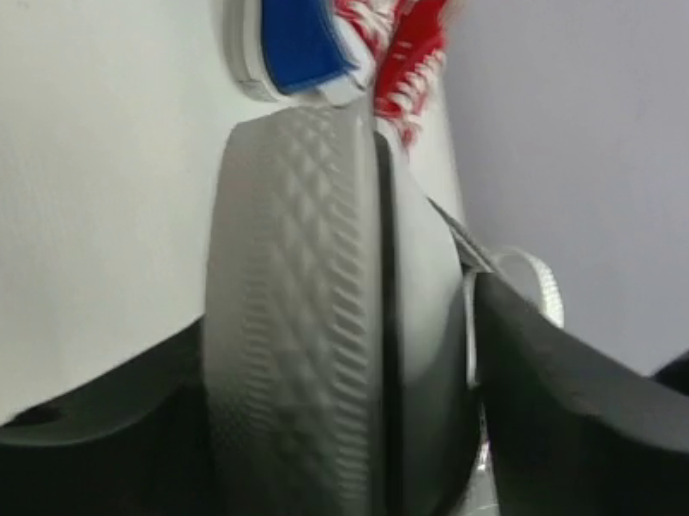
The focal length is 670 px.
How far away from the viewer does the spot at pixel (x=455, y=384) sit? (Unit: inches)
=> about 4.5 inches
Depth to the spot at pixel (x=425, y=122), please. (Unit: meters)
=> about 0.751 meters
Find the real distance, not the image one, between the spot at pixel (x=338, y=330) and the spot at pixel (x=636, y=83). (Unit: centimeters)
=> about 77.5 centimeters
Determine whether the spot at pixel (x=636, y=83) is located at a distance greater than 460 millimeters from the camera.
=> yes
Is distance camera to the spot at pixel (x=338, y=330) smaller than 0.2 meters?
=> yes
